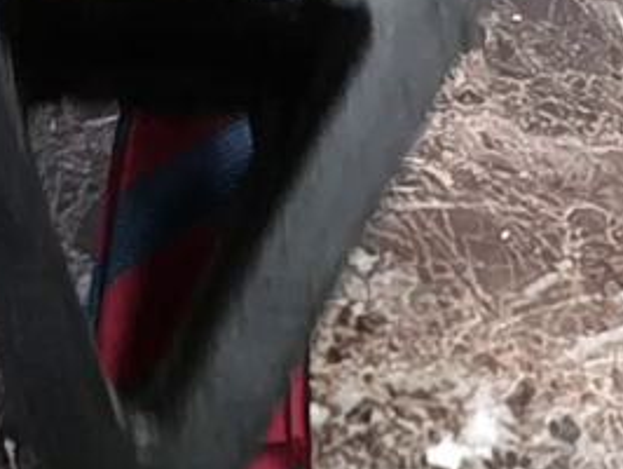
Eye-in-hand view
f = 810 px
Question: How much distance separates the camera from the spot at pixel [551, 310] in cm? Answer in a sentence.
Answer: Seen from the camera, the spot at pixel [551, 310] lies at a depth of 15.4 cm.

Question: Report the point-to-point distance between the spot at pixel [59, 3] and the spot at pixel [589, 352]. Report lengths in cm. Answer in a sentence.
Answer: Taking depth into account, the spot at pixel [59, 3] and the spot at pixel [589, 352] are 11.6 cm apart.

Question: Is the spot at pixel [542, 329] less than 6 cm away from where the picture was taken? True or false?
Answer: False.

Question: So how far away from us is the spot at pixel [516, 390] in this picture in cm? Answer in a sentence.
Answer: As far as I can tell, the spot at pixel [516, 390] is 14.2 cm from the camera.

